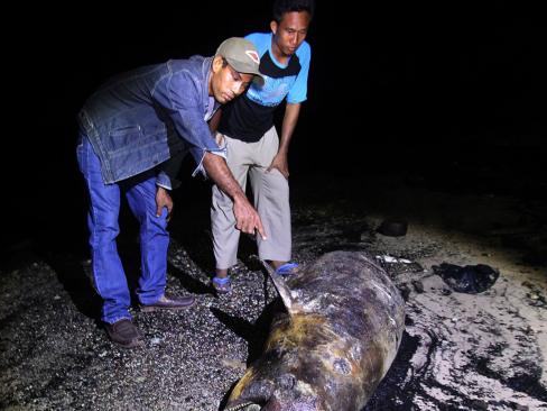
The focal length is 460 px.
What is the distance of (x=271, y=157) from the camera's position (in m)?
3.94

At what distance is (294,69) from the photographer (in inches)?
141

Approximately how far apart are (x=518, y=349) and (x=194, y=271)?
2824mm

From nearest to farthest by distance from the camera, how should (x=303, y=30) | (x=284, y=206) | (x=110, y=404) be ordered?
(x=110, y=404)
(x=303, y=30)
(x=284, y=206)

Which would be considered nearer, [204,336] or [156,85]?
[156,85]

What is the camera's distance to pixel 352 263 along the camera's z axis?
3.07m

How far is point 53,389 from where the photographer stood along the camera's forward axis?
9.59 ft

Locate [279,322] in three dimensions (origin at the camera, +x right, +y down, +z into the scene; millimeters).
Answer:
(35, 669, 2633)

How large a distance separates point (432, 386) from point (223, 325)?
154 cm

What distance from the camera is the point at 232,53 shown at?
8.82 feet

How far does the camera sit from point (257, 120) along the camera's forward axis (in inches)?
145

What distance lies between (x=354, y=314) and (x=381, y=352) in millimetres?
252

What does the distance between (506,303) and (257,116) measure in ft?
8.55

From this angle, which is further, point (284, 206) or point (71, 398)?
point (284, 206)

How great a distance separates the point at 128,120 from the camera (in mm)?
2951

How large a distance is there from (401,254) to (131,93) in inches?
125

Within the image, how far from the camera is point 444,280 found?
13.9 feet

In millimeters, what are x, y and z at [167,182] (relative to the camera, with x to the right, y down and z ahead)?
(-789, -172, 3421)

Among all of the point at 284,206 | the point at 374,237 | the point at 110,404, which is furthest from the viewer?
the point at 374,237

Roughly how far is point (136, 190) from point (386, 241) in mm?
2921

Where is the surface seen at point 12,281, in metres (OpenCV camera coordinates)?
(-2.51, 0.73, 4.42)

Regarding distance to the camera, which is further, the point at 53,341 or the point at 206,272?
the point at 206,272

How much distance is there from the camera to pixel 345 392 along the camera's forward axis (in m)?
2.26
